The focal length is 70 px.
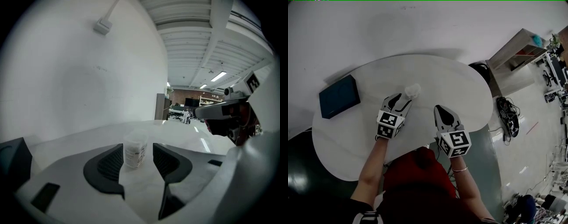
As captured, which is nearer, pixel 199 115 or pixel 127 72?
pixel 199 115

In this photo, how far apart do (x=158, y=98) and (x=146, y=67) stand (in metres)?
0.548

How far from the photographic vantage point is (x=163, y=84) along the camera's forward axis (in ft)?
4.619

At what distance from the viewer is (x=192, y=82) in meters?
3.418

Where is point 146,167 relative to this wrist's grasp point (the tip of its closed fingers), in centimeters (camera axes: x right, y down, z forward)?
(0.9, 8.6, 2.9)

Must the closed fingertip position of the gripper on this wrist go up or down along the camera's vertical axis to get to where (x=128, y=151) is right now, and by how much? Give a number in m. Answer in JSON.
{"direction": "down", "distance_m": 0.028}

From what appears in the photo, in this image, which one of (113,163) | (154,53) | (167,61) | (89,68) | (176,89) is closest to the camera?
(113,163)

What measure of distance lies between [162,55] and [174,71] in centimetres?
230.5

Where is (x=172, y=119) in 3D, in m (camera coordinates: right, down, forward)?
(2.154, 0.468, 4.070)

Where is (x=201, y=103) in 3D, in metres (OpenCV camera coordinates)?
(4.581, -0.610, 3.849)

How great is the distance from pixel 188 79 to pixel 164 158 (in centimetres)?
487.8

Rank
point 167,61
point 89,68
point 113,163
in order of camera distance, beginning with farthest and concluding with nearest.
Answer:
point 167,61
point 89,68
point 113,163

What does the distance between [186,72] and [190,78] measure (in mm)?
939

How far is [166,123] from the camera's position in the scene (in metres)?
0.501

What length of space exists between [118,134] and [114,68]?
1.249ft

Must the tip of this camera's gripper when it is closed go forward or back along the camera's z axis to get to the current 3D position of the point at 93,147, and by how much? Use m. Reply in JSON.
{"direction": "forward", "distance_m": 0.076}

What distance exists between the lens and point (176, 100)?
14.327 feet

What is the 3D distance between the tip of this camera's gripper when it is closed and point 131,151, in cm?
3.7

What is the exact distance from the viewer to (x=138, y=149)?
119 mm

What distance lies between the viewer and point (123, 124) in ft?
1.421

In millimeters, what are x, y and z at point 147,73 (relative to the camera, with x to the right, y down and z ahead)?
(85, -438, 689)

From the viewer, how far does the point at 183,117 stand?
391.5cm

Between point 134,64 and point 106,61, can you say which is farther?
point 134,64

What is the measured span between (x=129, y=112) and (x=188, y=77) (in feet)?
14.398

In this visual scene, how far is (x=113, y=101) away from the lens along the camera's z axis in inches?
15.26

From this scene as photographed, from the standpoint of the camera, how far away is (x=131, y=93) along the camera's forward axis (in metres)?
0.525

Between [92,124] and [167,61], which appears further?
[167,61]
